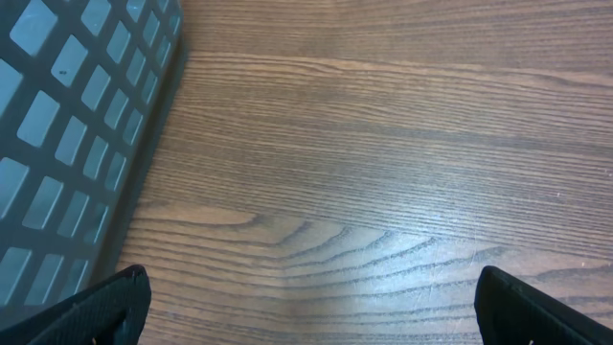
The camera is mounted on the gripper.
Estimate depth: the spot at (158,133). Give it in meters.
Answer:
Approx. 0.28 m.
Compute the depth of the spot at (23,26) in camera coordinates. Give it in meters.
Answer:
Approx. 0.13 m.
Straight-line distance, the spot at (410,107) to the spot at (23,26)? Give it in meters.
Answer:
Approx. 0.25 m.
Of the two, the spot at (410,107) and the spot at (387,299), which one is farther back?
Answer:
The spot at (410,107).
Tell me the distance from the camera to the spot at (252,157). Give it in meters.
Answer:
Approx. 0.27 m.
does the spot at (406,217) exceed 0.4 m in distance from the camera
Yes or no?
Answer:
No.
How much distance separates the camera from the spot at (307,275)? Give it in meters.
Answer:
Approx. 0.23 m.
